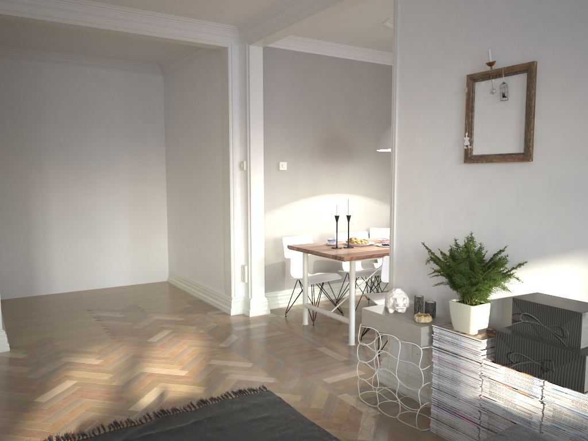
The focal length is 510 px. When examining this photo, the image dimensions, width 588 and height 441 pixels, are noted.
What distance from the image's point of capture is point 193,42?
15.4ft

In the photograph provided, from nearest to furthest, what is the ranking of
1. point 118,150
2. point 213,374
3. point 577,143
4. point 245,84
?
point 577,143
point 213,374
point 245,84
point 118,150

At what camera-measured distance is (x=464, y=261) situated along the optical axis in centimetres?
245

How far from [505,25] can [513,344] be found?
1.55 metres

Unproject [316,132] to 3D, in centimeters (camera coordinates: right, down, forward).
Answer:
(24, -103, 549)

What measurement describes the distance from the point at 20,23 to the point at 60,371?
10.6 ft

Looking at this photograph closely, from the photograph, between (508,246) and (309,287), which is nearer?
(508,246)

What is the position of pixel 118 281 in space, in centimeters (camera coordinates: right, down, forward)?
(-222, 67, 645)

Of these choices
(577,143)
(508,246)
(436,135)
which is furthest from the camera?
(436,135)

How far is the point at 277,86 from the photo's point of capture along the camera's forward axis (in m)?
5.18

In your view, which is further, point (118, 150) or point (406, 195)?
point (118, 150)

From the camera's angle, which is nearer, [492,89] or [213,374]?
[492,89]

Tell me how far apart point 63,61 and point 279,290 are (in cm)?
363

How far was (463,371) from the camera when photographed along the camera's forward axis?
254cm

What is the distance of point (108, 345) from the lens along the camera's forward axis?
4.16m

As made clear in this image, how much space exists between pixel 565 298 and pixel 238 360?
233 cm

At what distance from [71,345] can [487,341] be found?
3273 mm

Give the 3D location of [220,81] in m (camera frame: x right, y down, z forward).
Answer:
(-0.73, -1.47, 5.07)

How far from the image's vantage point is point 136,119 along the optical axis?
6397 mm

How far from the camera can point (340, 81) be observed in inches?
221

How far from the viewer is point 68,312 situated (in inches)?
205

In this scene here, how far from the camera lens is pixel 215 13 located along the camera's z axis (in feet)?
14.5

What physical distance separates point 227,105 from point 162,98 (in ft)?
6.44
